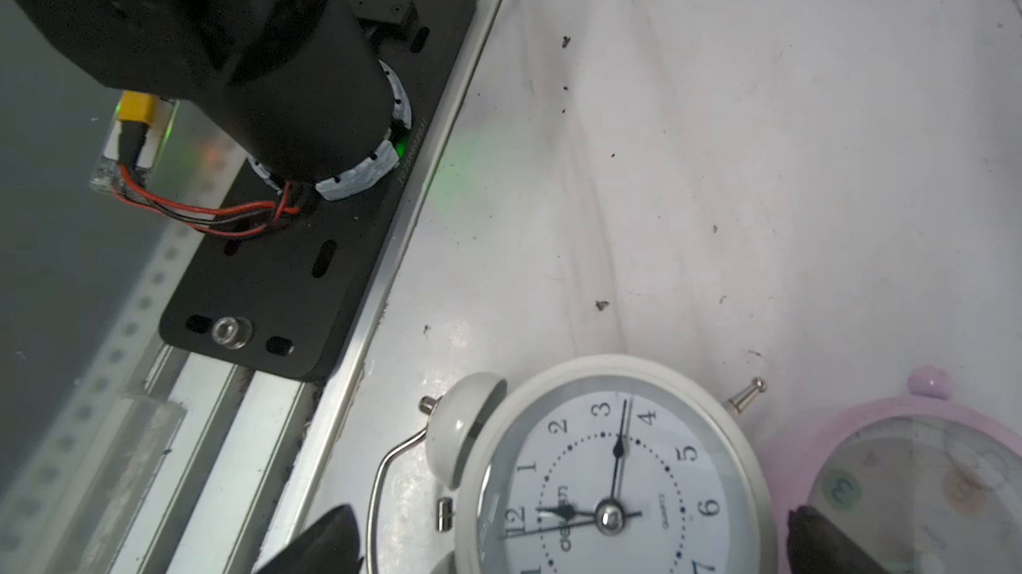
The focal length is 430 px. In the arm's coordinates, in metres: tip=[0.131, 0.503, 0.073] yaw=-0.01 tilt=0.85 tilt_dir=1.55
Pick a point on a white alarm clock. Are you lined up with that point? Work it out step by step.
White alarm clock: at (640, 471)
Where the gripper would land if lowered vertically: (576, 523)
Gap right in the picture ≈ 0.016 m
Gap up in the picture ≈ 0.011 m
Picture right, in the arm's axes = (cos(yaw), sin(yaw)) = (cos(-0.01), sin(-0.01)) = (1.000, -0.010)
Picture up, in the arm's axes = (-sin(yaw), cos(yaw)) = (0.010, 1.000)
Move = gap right · picture right + gap up · picture up = 0.016 · (1.000, -0.010) + 0.011 · (0.010, 1.000) = (0.016, 0.011) m
Target = tip + move = (0.131, 0.503) + (0.016, 0.011) = (0.147, 0.514) m
Length of the move = √(0.016² + 0.011²) = 0.019 m
Lined up (within 0.02 m)? 0.019 < 0.02, so yes
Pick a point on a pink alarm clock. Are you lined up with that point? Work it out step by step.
Pink alarm clock: at (957, 518)
Where the gripper would land if lowered vertically: (576, 523)
Gap right in the picture ≈ 0.111 m
Gap up in the picture ≈ 0.000 m
Picture right, in the arm's axes = (cos(yaw), sin(yaw)) = (cos(-0.01), sin(-0.01)) = (1.000, -0.010)
Picture up, in the arm's axes = (-sin(yaw), cos(yaw)) = (0.010, 1.000)
Move = gap right · picture right + gap up · picture up = 0.111 · (1.000, -0.010) + 0.000 · (0.010, 1.000) = (0.111, -0.001) m
Target = tip + move = (0.131, 0.503) + (0.111, -0.001) = (0.242, 0.502) m
Length of the move = √(0.111² + (-0.001)²) = 0.111 m
Lined up (within 0.02 m)? 0.111 ≥ 0.02, so no
